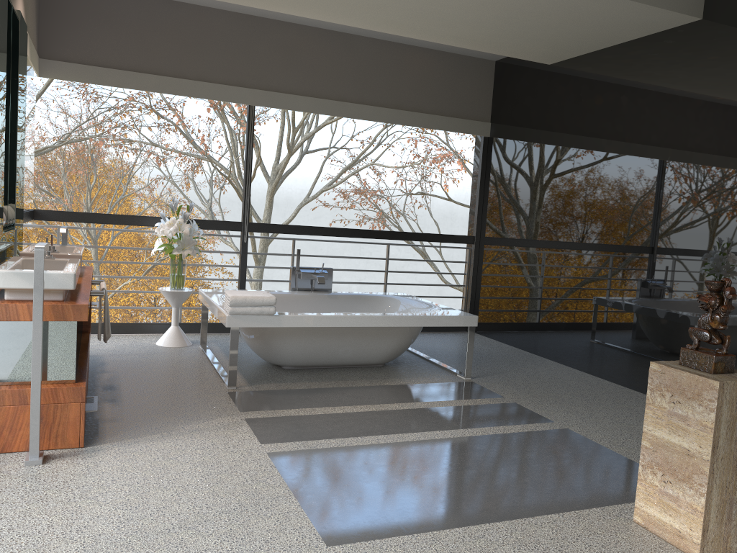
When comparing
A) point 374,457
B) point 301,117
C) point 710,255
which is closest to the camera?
point 374,457

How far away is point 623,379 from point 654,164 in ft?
5.61

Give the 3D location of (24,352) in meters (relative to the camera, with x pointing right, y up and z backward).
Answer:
(-1.63, -0.39, -3.02)

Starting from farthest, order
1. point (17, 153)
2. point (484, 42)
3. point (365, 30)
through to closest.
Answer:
point (365, 30) > point (484, 42) > point (17, 153)

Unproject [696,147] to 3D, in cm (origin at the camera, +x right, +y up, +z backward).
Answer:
(235, 87, -457)

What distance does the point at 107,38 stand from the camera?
5.48 metres

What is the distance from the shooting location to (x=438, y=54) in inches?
264

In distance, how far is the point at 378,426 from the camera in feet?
12.2

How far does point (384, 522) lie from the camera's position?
256 cm

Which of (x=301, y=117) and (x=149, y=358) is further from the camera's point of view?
(x=301, y=117)

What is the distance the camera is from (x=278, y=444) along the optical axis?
3.34 m

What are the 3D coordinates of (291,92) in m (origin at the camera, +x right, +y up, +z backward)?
(-0.74, 1.71, -6.14)

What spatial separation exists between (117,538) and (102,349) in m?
3.13

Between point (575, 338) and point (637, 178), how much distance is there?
148 cm

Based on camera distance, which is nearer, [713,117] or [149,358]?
[713,117]

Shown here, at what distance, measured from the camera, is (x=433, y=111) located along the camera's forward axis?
22.1ft

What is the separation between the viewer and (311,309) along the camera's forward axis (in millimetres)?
5623

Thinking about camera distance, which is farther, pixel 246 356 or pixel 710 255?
pixel 246 356

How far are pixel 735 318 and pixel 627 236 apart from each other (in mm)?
1125

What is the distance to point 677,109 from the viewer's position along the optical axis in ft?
15.5

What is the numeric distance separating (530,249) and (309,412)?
3278 millimetres

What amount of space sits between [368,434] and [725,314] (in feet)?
6.30

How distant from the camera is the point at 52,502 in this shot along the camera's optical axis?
2.54 meters
